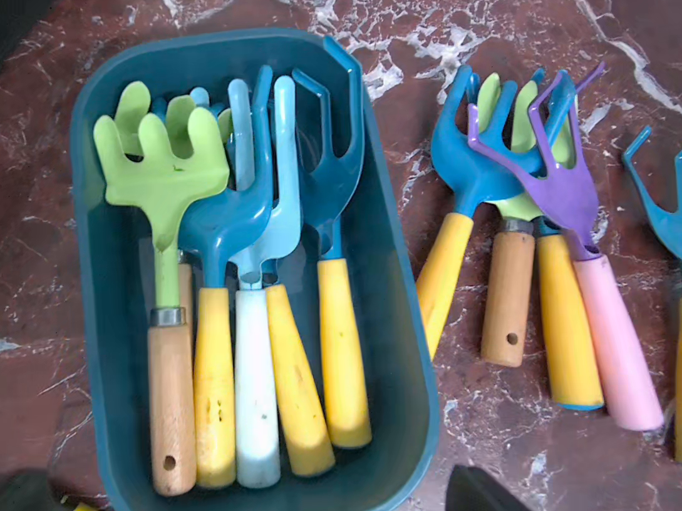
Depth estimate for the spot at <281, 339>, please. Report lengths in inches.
~9.6 inches
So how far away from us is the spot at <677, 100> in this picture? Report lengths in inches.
~15.5 inches
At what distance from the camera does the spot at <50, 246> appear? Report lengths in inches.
~9.4 inches
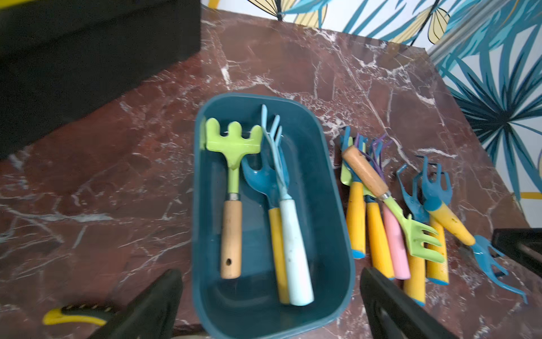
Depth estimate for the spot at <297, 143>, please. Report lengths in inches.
~12.0 inches
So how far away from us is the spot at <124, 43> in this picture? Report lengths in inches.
~8.5 inches
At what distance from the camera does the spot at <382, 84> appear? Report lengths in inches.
~18.2 inches
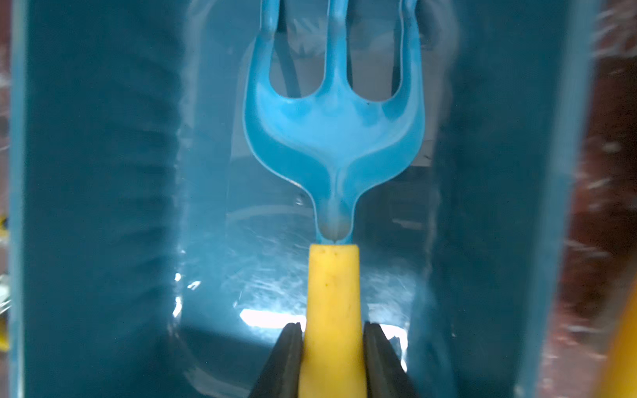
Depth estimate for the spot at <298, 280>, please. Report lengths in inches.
~5.9 inches
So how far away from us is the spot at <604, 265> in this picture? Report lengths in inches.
~4.7 inches
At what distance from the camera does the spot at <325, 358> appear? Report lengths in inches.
~3.0 inches
